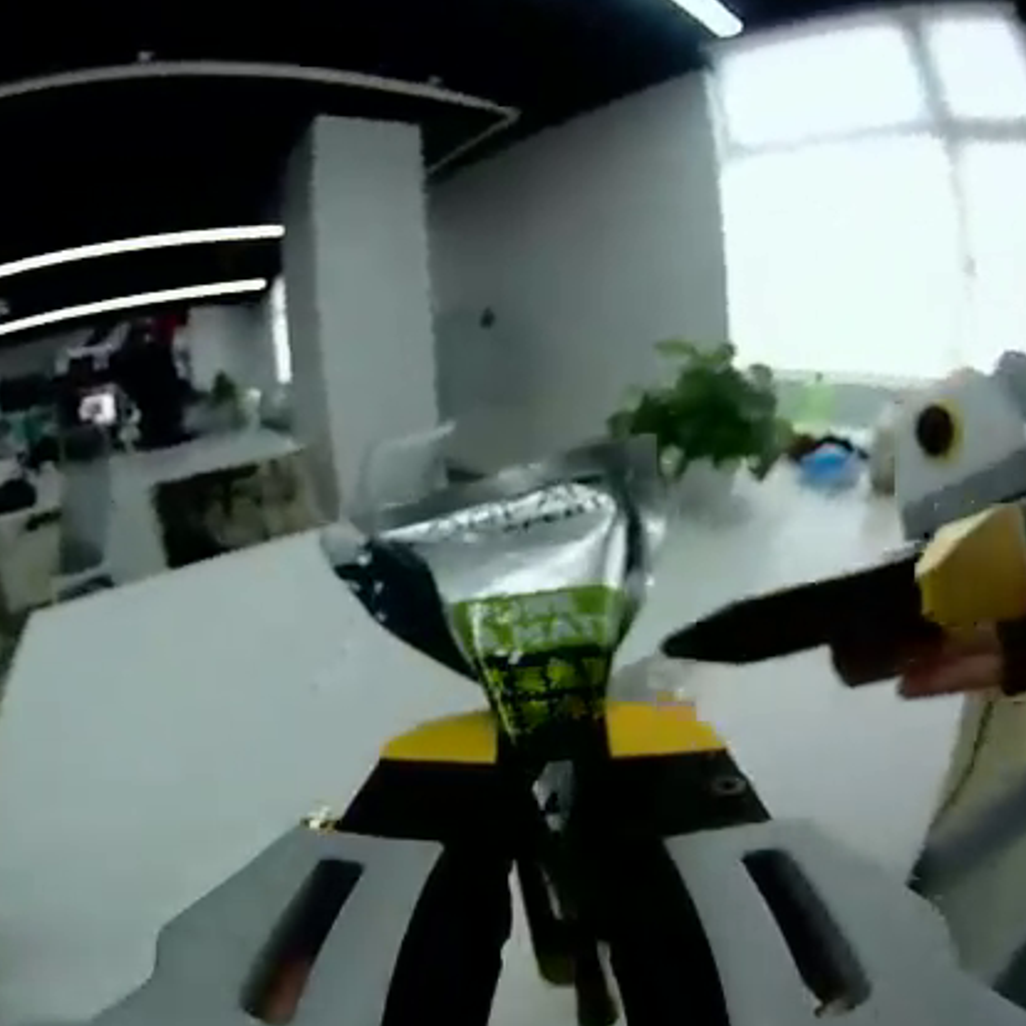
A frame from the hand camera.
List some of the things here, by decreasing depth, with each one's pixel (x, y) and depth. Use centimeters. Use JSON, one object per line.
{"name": "blue plastic object", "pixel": [831, 467], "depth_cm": 114.0}
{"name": "green potted plant", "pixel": [714, 415], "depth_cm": 98.5}

